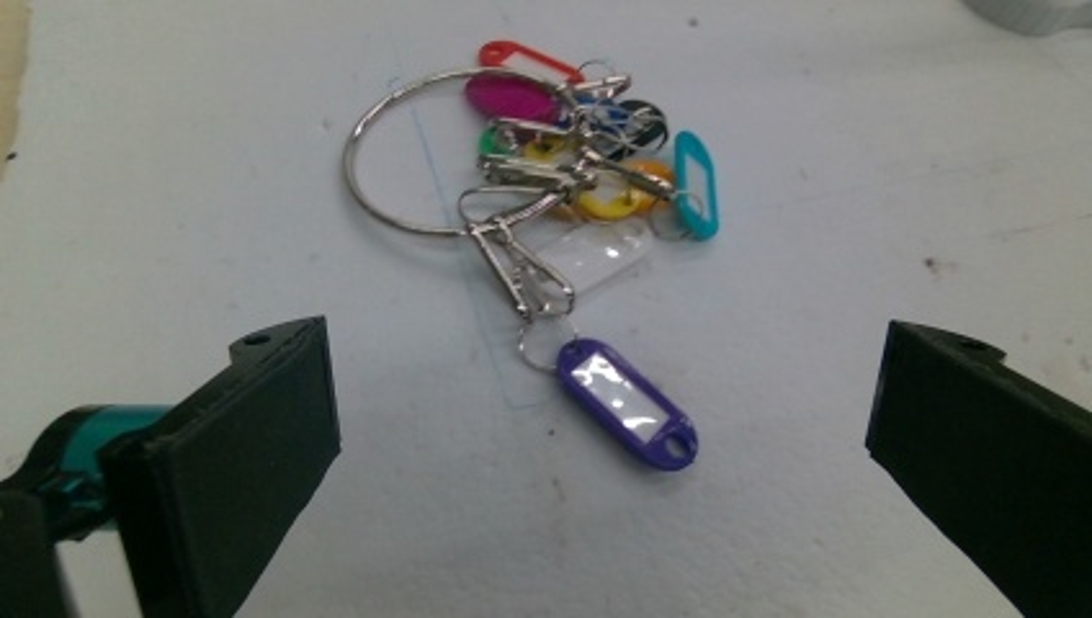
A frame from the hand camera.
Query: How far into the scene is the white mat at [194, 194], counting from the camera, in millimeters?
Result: roughly 185 millimeters
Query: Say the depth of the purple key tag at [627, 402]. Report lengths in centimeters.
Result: roughly 16.3 centimeters
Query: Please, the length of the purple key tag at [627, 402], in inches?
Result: roughly 1.9 inches
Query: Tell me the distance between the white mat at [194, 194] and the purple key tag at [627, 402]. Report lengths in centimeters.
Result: roughly 15.7 centimeters
